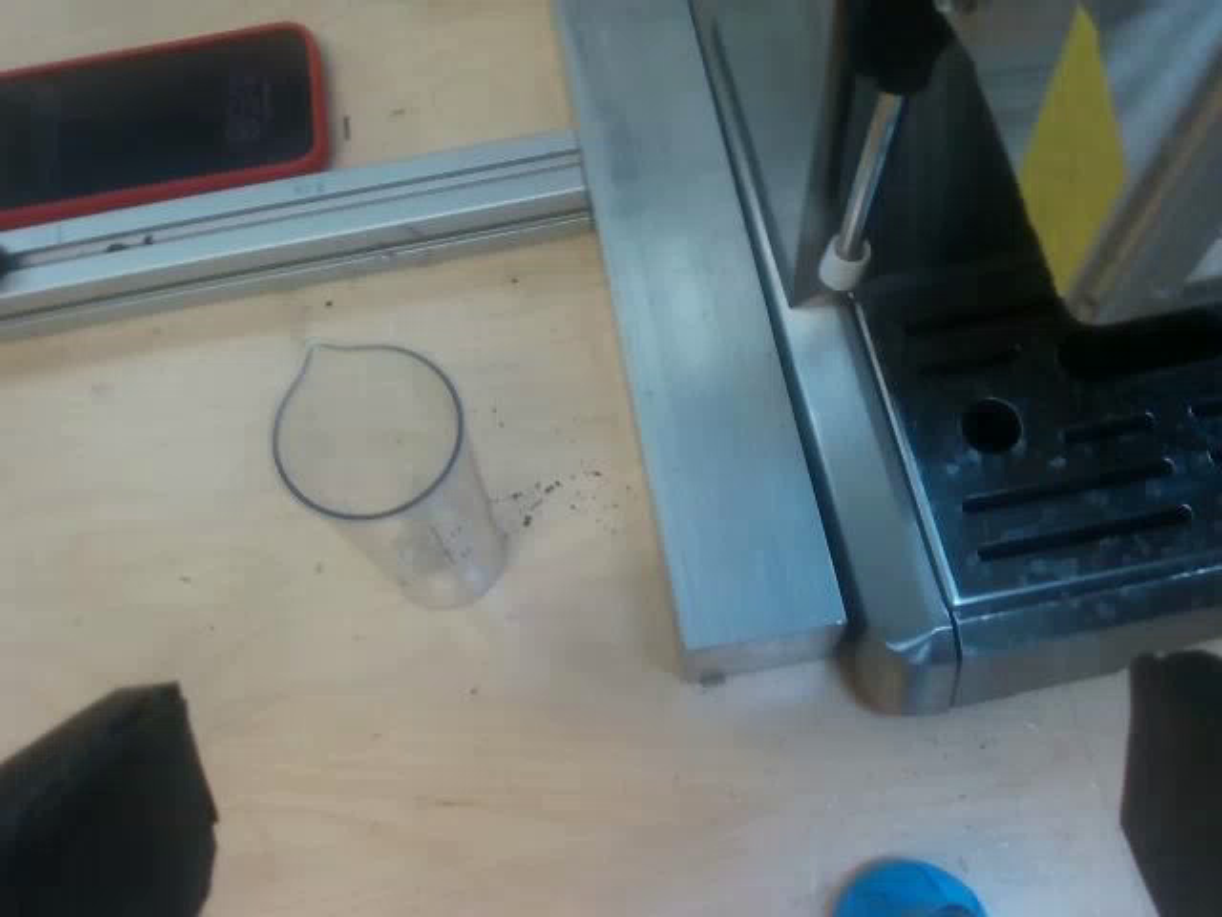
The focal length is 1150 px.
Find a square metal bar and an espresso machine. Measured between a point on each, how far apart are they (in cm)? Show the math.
Square metal bar: pixel (716, 421), depth ≈ 37.7 cm
Espresso machine: pixel (898, 631), depth ≈ 34.7 cm
Gap in the image plane ≈ 8.3 cm
Depth gap = 37.7 - 34.7 = 3.0 cm
Distance = √(gap in the image plane² + depth gap²) = √(8.3² + 3.0²) = 8.8 cm
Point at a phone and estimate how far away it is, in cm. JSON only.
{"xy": [153, 115], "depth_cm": 48.5}
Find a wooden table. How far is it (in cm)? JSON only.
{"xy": [230, 650], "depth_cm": 41.1}
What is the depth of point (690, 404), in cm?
38.0
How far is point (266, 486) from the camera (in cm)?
43.5
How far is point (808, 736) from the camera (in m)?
0.390
